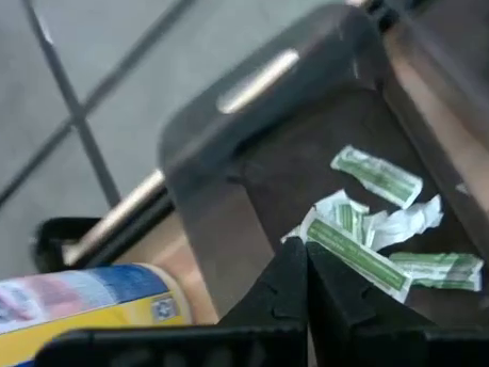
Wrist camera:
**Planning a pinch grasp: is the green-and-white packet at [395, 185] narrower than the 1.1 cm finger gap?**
no

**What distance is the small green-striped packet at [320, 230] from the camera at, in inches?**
approx. 9.2 in

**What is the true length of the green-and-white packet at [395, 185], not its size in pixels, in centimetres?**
approx. 6.0 cm

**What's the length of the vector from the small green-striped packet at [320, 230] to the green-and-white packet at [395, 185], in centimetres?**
approx. 5.8 cm

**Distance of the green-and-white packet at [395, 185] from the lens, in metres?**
approx. 0.224 m

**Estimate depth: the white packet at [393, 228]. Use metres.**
approx. 0.221 m

